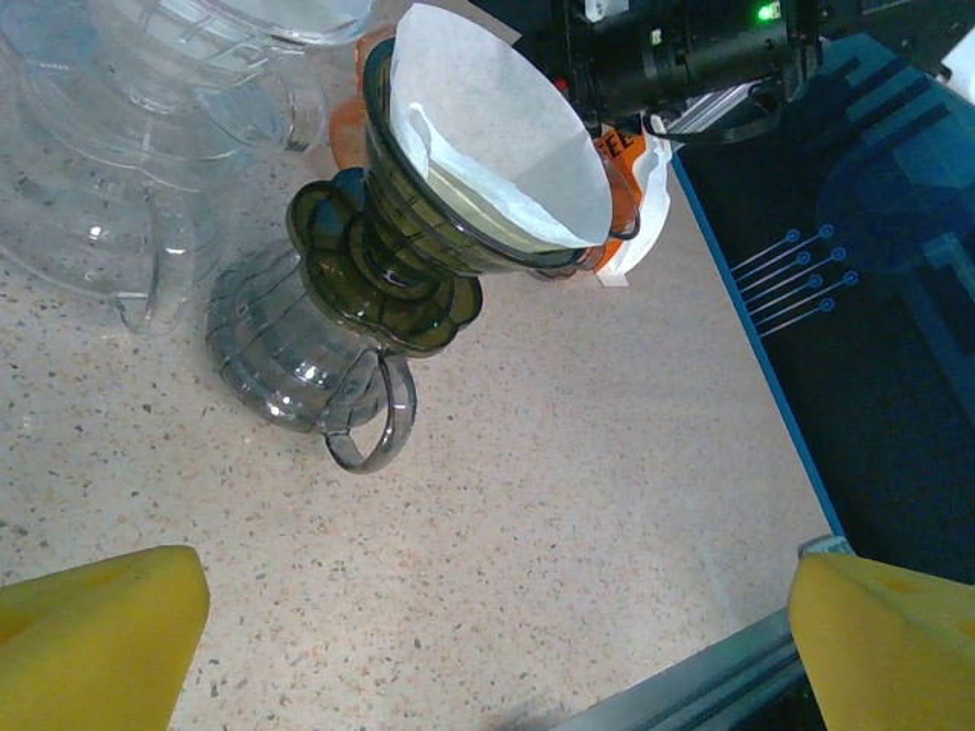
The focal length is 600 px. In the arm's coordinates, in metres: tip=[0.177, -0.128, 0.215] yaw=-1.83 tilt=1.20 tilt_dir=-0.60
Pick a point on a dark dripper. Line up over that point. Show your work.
Dark dripper: pixel (413, 229)
Going straight down, the gripper lands at: (143, 685)
Gap right in the image ≈ 0.009 m
Gap up in the image ≈ 0.133 m
Image right, in the arm's axes = (cos(yaw), sin(yaw)) = (cos(-1.83), sin(-1.83)) = (-0.256, -0.967)
Image up, in the arm's axes = (-sin(yaw), cos(yaw)) = (0.967, -0.256)
Move = gap right × image right + gap up × image up = 0.009 × (-0.256, -0.967) + 0.133 × (0.967, -0.256) = (0.126, -0.043) m
New position = tip + move = (0.177, -0.128) + (0.126, -0.043) = (0.303, -0.171) m
Length of the move = √(0.126² + (-0.043)²) = 0.133 m
Lined up before moving (within 0.02 m)? 0.133 ≥ 0.02, so no
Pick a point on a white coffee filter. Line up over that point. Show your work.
White coffee filter: pixel (503, 137)
Going straight down, the gripper lands at: (143, 685)
Gap right in the image ≈ 0.039 m
Gap up in the image ≈ 0.200 m
Image right, in the arm's axes = (cos(yaw), sin(yaw)) = (cos(-1.83), sin(-1.83)) = (-0.256, -0.967)
Image up, in the arm's axes = (-sin(yaw), cos(yaw)) = (0.967, -0.256)
Move = gap right × image right + gap up × image up = 0.039 × (-0.256, -0.967) + 0.200 × (0.967, -0.256) = (0.183, -0.089) m
New position = tip + move = (0.177, -0.128) + (0.183, -0.089) = (0.360, -0.217) m
Length of the move = √(0.183² + (-0.089)²) = 0.203 m
Lined up before moving (within 0.02 m)? 0.203 ≥ 0.02, so no
